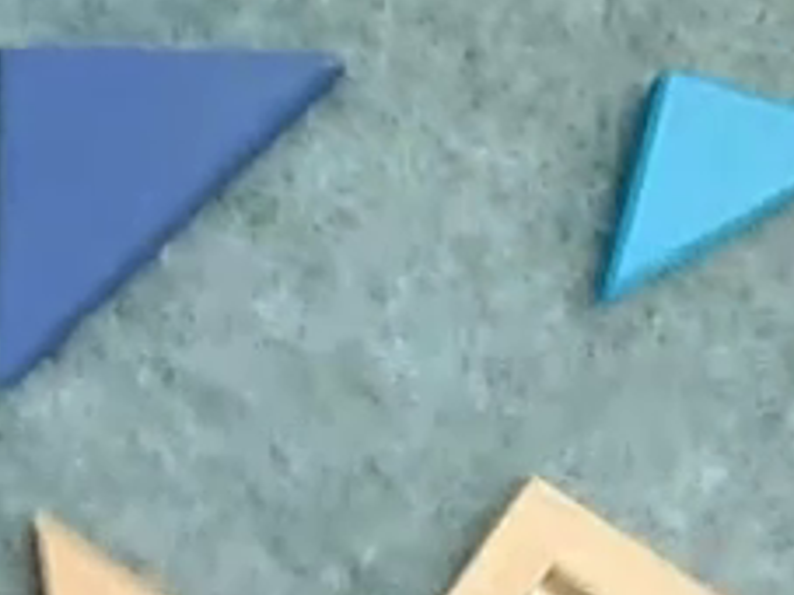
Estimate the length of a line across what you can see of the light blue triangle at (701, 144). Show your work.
Real size ≈ 2.4 cm
Edges: (663, 74), (748, 227)
Apparent size = √((748 - 663)² + (227 - 74)²) = 175 px
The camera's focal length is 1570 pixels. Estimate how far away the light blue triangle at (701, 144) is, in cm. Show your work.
Distance from the camera = focal length × real size / apparent size = 1570 × 2.4 / 175 = 21.5 cm
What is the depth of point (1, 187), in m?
0.214
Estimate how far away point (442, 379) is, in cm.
22.4
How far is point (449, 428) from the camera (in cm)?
22.4
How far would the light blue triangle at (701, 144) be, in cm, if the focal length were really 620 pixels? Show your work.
Distance from the camera = focal length × real size / apparent size = 620 × 2.4 / 175 = 8.5 cm
